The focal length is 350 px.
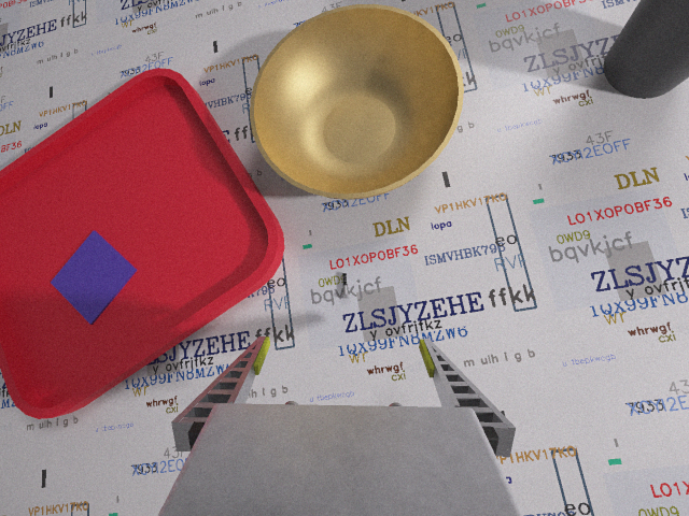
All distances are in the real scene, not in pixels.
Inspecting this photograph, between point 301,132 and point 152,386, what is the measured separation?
21.4 centimetres

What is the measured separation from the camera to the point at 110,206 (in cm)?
28.0

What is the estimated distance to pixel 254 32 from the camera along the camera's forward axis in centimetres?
29.3

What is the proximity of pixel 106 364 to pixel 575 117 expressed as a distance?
14.81 inches

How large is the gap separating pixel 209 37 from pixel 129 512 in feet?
1.212

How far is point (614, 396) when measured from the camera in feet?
0.672

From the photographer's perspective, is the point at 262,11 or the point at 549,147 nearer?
the point at 549,147

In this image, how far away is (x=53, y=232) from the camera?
0.283 m

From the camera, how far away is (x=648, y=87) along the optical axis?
0.222 meters

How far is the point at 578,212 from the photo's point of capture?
22.7 centimetres

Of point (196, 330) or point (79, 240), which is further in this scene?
point (79, 240)

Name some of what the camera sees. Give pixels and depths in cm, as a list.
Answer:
- bolt [345,286]: 23.8 cm
- bowl [356,101]: 26.2 cm
- tile [93,276]: 26.8 cm
- tray [150,216]: 27.2 cm

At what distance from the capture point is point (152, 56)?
1.001 feet

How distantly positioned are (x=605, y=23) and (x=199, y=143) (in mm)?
312

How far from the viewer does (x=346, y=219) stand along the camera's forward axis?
0.821ft

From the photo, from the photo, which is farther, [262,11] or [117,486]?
[262,11]

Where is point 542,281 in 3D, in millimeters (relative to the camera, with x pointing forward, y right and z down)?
(222, 126, 15)

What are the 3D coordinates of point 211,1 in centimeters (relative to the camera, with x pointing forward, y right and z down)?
(30.6, -11.7, -22.6)
